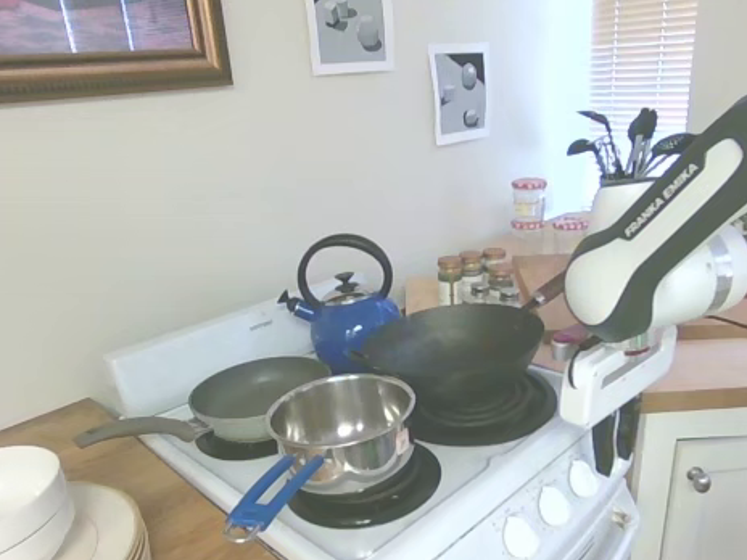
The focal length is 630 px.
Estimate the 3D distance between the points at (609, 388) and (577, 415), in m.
0.05
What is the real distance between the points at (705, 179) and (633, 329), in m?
0.14
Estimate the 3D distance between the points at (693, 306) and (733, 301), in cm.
5.4
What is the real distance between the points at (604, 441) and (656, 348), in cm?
12.8
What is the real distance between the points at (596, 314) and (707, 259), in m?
0.11
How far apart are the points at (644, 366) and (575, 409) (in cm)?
12.5
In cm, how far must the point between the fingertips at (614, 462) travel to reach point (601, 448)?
3.9
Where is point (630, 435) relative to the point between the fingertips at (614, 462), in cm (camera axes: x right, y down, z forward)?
1.6, -3.6, -1.2
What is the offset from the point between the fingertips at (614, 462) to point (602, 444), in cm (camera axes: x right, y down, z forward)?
-2.3, -2.7, -2.7
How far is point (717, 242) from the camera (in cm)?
57.1
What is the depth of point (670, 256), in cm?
49.6
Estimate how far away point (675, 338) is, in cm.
76.9
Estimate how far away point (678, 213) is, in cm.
48.1
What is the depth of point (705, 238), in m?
0.48
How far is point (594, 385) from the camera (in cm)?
67.1
